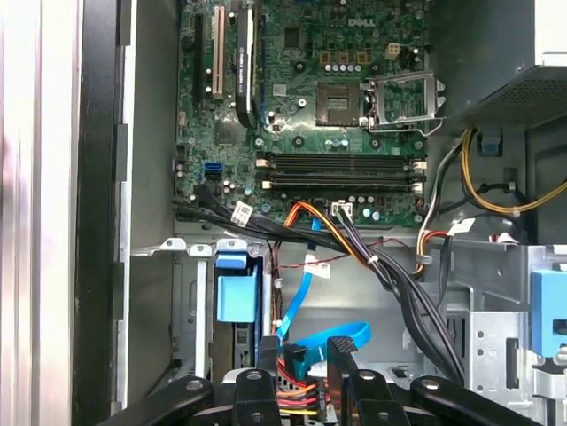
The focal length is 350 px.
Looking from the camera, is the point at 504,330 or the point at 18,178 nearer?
the point at 504,330

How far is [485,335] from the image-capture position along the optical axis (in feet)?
0.643

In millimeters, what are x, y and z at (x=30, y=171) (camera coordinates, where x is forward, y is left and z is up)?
(365, 263, 48)

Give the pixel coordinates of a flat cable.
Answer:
(306, 342)

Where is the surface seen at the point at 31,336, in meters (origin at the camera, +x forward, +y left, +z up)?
(0.361, 0.259, -0.124)

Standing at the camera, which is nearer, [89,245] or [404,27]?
[89,245]

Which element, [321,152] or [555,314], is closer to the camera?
[555,314]

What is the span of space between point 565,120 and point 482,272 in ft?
0.558

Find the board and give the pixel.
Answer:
[336,115]

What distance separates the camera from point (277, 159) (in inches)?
13.19

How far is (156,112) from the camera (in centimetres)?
28.6

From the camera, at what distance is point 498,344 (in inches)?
7.72

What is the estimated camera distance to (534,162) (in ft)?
1.128

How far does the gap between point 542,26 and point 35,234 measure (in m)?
0.458

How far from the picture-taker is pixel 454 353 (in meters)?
0.235

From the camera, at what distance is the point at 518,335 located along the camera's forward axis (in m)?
0.196

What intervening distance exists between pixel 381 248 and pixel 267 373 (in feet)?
0.855

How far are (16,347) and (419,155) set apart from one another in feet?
1.483

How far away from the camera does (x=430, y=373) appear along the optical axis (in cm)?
33.4
